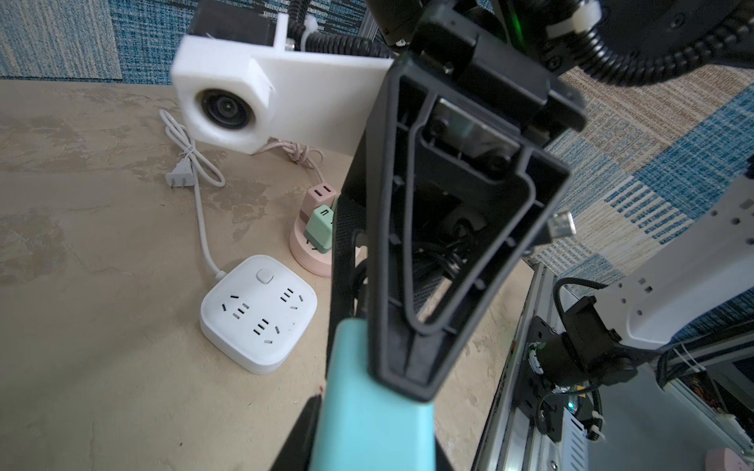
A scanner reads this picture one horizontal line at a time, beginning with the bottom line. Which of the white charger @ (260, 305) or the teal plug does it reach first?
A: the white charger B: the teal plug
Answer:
A
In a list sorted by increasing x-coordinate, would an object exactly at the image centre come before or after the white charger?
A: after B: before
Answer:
A
